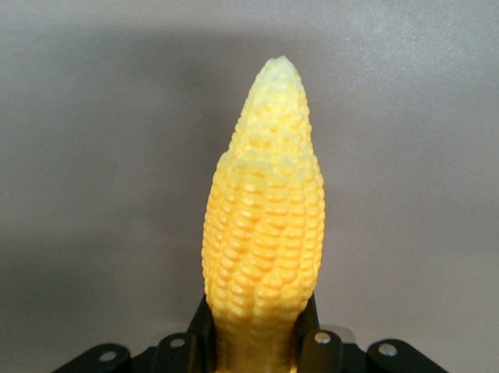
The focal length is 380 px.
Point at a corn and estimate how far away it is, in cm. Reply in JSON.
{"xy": [266, 207], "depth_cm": 11.9}
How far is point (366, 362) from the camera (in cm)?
11.1
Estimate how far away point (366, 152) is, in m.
0.239
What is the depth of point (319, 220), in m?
0.127
